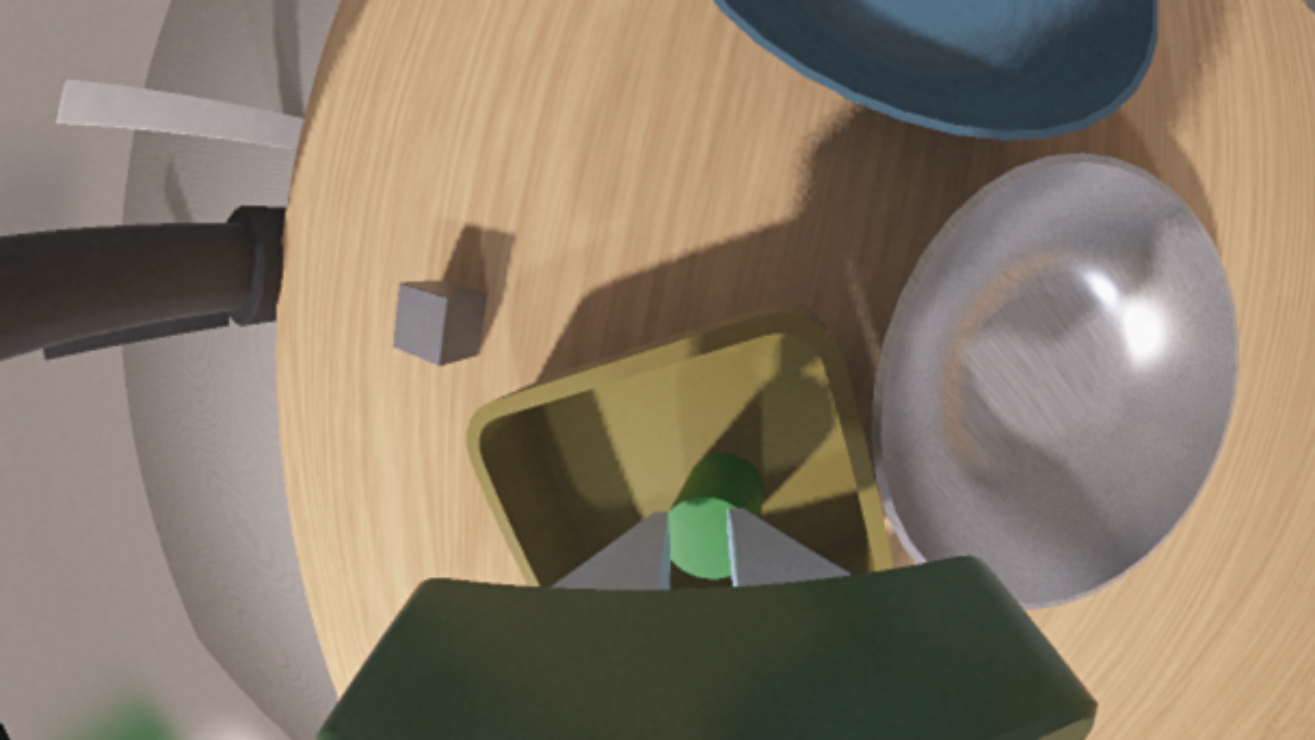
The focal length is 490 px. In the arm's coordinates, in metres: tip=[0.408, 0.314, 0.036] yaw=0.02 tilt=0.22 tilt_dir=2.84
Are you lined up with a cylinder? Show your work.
Cylinder: pixel (710, 513)
Spot straight below the gripper: (703, 513)
Error right in the image ≈ 0.003 m
Error up in the image ≈ 0.000 m
Image right, in the arm's axes = (cos(yaw), sin(yaw)) = (cos(0.02), sin(0.02)) = (1.000, 0.020)
Image up, in the arm's axes = (-sin(yaw), cos(yaw)) = (-0.020, 1.000)
Move = error right · image right + error up · image up = 0.003 · (1.000, 0.020) + 0.000 · (-0.020, 1.000) = (0.003, 0.000) m
Target = tip + move = (0.408, 0.314) + (0.003, 0.000) = (0.411, 0.314) m
Length of the move = √(0.003² + 0.000²) = 0.003 m
Lined up (within 0.02 m)? 0.003 < 0.02, so yes
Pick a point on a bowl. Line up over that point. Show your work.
Bowl: pixel (1056, 379)
Spot straight below the gripper: (703, 513)
Error right in the image ≈ 0.149 m
Error up in the image ≈ 0.037 m
Image right, in the arm's axes = (cos(yaw), sin(yaw)) = (cos(0.02), sin(0.02)) = (1.000, 0.020)
Image up, in the arm's axes = (-sin(yaw), cos(yaw)) = (-0.020, 1.000)
Move = error right · image right + error up · image up = 0.149 · (1.000, 0.020) + 0.037 · (-0.020, 1.000) = (0.148, 0.040) m
Target = tip + move = (0.408, 0.314) + (0.148, 0.040) = (0.556, 0.354) m
Length of the move = √(0.148² + 0.040²) = 0.153 m
Lined up before moving (within 0.02 m)? 0.153 ≥ 0.02, so no
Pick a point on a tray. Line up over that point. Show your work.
Tray: pixel (673, 423)
Spot straight below the gripper: (703, 513)
Error right in the image ≈ -0.021 m
Error up in the image ≈ 0.019 m
Image right, in the arm's axes = (cos(yaw), sin(yaw)) = (cos(0.02), sin(0.02)) = (1.000, 0.020)
Image up, in the arm's axes = (-sin(yaw), cos(yaw)) = (-0.020, 1.000)
Move = error right · image right + error up · image up = -0.021 · (1.000, 0.020) + 0.019 · (-0.020, 1.000) = (-0.021, 0.019) m
Target = tip + move = (0.408, 0.314) + (-0.021, 0.019) = (0.387, 0.333) m
Length of the move = √((-0.021)² + 0.019²) = 0.028 m
Lined up before moving (within 0.02 m)? 0.028 ≥ 0.02, so no
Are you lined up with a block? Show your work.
Block: pixel (440, 321)
Spot straight below the gripper: (703, 513)
Error right in the image ≈ -0.116 m
Error up in the image ≈ 0.069 m
Image right, in the arm's axes = (cos(yaw), sin(yaw)) = (cos(0.02), sin(0.02)) = (1.000, 0.020)
Image up, in the arm's axes = (-sin(yaw), cos(yaw)) = (-0.020, 1.000)
Move = error right · image right + error up · image up = -0.116 · (1.000, 0.020) + 0.069 · (-0.020, 1.000) = (-0.117, 0.067) m
Target = tip + move = (0.408, 0.314) + (-0.117, 0.067) = (0.291, 0.381) m
Length of the move = √((-0.117)² + 0.067²) = 0.135 m
Lined up (within 0.02 m)? 0.135 ≥ 0.02, so no
